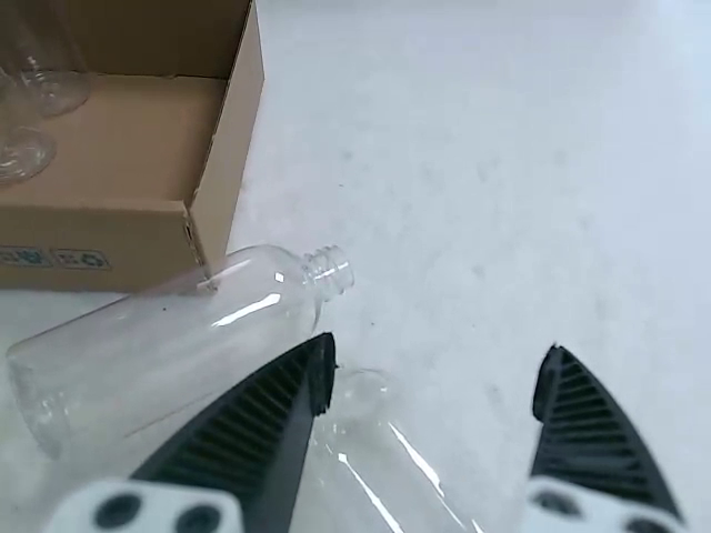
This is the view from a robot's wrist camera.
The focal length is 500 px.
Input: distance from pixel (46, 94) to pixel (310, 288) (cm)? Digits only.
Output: 17.6
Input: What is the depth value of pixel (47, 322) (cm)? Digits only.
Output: 20.0
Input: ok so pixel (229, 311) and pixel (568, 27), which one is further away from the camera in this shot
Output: pixel (568, 27)
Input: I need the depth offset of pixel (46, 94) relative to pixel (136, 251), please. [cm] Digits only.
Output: 7.5
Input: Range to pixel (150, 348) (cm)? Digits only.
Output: 19.4
